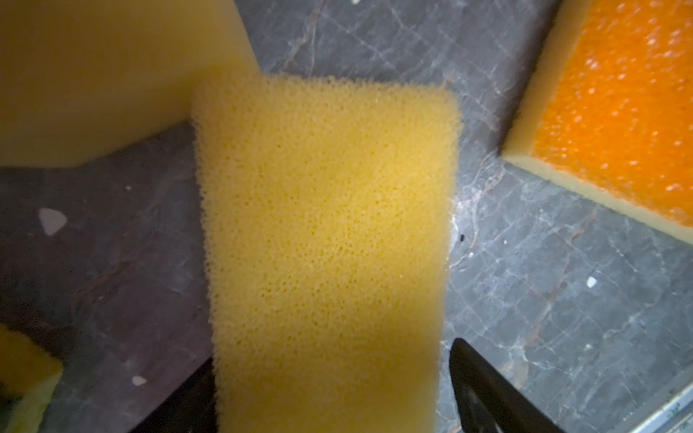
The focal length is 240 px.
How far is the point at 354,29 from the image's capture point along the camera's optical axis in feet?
0.276

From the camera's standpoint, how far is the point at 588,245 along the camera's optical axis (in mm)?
107

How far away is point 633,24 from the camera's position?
7.4 centimetres

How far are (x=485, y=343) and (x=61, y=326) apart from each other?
169 millimetres

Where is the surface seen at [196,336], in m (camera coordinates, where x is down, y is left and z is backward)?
(0.044, 0.057, -0.095)

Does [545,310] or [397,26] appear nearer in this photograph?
[397,26]

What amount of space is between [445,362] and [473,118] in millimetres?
97

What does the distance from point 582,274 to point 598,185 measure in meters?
0.047

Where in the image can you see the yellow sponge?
(322, 232)

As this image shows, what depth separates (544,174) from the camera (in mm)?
93

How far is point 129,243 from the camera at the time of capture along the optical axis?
0.087m

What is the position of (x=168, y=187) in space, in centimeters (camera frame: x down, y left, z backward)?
(-0.9, 6.1, -8.5)

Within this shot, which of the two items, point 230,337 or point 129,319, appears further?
point 129,319

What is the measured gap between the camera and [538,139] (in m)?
0.081

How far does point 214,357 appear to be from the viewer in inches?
2.88

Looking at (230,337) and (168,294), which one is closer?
(230,337)

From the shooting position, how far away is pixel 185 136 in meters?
0.084

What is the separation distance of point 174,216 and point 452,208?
104 mm
